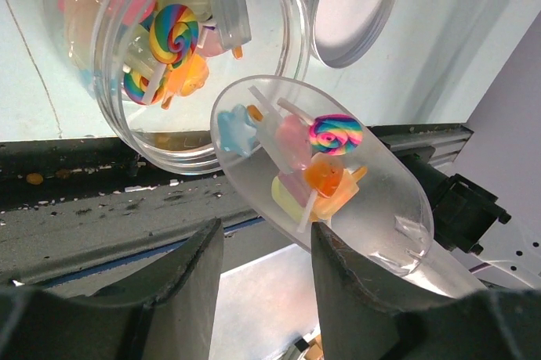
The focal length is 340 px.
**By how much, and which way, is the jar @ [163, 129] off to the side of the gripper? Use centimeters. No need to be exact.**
Left 6 cm.

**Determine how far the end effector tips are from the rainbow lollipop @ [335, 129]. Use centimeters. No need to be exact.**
Approximately 6 cm.

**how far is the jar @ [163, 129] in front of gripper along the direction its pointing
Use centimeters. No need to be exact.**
Approximately 6 cm.

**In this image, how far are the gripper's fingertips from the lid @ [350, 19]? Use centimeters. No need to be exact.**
Approximately 18 cm.

